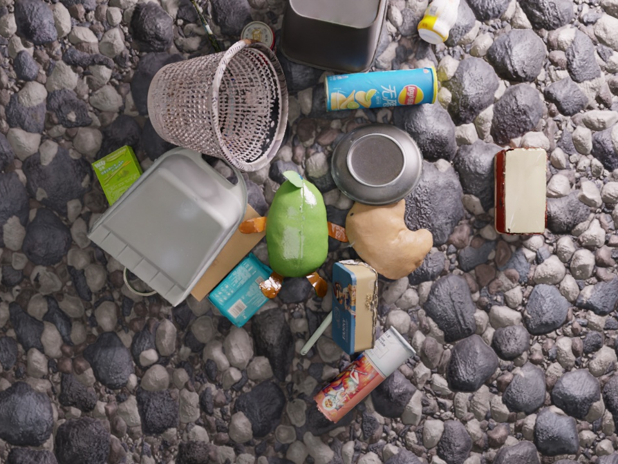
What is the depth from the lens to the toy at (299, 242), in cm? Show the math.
Opposite edges: (285, 171), (322, 297)
Real size across the line of sight ≈ 25.5 cm
Size in the image = √((322 − 285)² + (297 − 171)²) = 131 px
Focal length ≈ 590 px
Depth = focal length × real size ÷ size in the image = 590 × 25.5 ÷ 131 = 114.8 cm
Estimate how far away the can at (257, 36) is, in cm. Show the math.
Opposite edges: (243, 28), (275, 42)
Real size across the line of sight ≈ 6.7 cm
Size in the image = √((275 − 243)² + (42 − 28)²) = 35 px
Depth = focal length × real size ÷ size in the image = 590 × 6.7 ÷ 35 = 112.9 cm
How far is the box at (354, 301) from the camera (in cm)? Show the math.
Opposite edges: (354, 260), (352, 354)
Real size across the line of sight ≈ 18.2 cm
Size in the image = √((354 − 352)² + (354 − 260)²) = 94 px
Depth = focal length × real size ÷ size in the image = 590 × 18.2 ÷ 94 = 114.2 cm
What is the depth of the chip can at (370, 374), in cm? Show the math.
Opposite edges: (321, 412), (404, 338)
Real size across the line of sight ≈ 22.1 cm
Size in the image = √((404 − 321)² + (412 − 338)²) = 111 px
Depth = focal length × real size ÷ size in the image = 590 × 22.1 ÷ 111 = 117.5 cm
